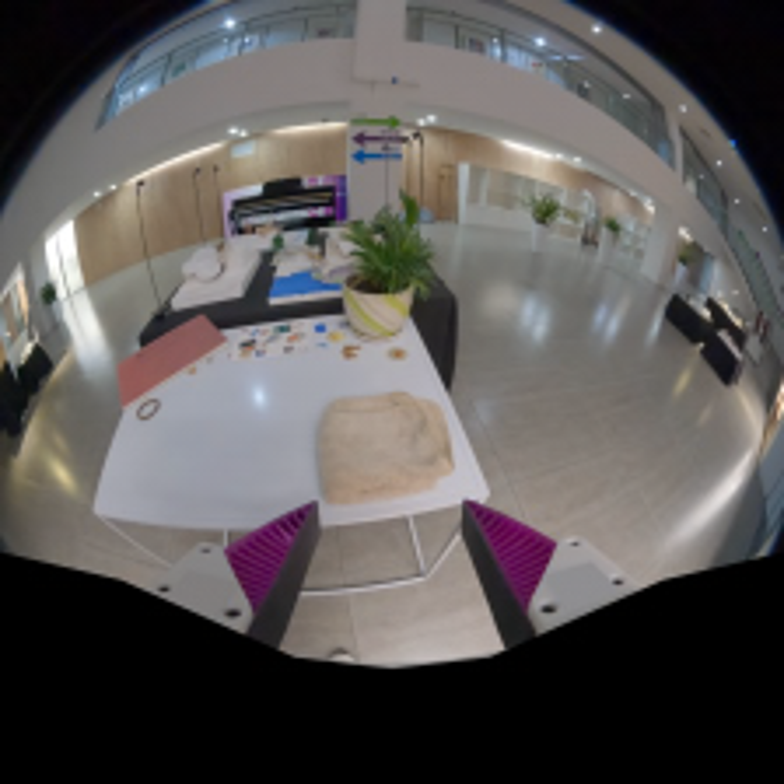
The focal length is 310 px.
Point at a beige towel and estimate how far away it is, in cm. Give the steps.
Position in the image: (390, 442)
Edge pixels: (320, 454), (449, 439)
Size in the image = sqrt((449 - 320)**2 + (454 - 439)**2) = 130 px
Physical size ~ 22.1 cm
Distance = focal length * physical size / size in the image = 310 * 22.1 / 130 = 52.7 cm
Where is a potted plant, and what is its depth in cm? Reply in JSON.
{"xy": [383, 271], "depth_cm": 65.6}
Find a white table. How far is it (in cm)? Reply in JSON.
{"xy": [218, 446], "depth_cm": 52.1}
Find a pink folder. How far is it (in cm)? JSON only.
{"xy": [166, 358], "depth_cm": 70.4}
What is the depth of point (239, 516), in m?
0.424
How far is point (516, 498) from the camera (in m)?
1.340
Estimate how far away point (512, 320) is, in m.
2.606
